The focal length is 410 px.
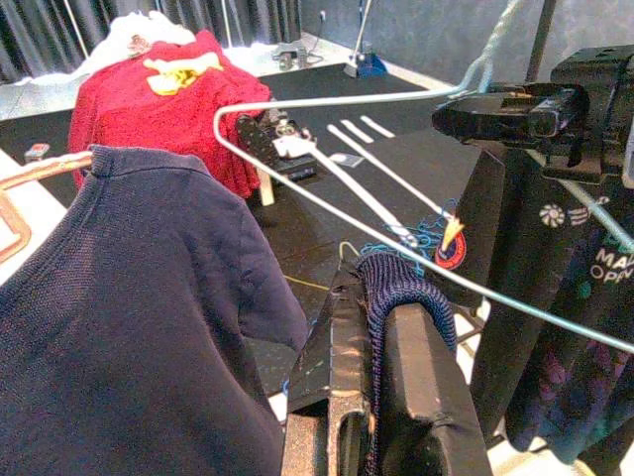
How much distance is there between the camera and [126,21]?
4.744ft

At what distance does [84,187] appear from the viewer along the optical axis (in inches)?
9.59

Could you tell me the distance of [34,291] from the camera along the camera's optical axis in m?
0.218

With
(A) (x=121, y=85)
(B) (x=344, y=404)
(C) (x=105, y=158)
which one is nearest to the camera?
(B) (x=344, y=404)

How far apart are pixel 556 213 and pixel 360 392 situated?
1.666 ft

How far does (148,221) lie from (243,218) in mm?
83

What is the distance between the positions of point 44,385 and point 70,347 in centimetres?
2.3

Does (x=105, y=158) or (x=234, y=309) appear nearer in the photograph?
(x=105, y=158)

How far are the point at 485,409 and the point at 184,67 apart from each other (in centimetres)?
122.2

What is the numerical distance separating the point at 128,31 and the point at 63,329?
4.925ft

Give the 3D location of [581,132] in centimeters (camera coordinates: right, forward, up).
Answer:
(13.0, 20.1, 5.2)

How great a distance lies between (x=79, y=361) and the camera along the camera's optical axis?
241 mm

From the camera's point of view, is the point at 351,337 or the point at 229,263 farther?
the point at 229,263

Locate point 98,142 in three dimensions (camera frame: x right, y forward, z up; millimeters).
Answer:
(-624, 1131, 265)

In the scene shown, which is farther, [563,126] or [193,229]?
[193,229]

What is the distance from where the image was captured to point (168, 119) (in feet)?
3.788

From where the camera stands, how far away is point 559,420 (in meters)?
0.657

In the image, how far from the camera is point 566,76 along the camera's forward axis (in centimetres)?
20.5

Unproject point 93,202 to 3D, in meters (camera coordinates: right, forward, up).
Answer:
(-0.138, 0.245, 0.021)

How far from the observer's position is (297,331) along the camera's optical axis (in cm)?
39.6

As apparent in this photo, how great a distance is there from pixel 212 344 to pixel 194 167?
14.0 centimetres

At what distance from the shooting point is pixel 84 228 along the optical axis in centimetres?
24.1

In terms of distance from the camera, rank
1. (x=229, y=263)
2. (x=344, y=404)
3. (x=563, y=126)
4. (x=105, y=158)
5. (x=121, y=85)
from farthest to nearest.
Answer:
1. (x=121, y=85)
2. (x=229, y=263)
3. (x=105, y=158)
4. (x=563, y=126)
5. (x=344, y=404)
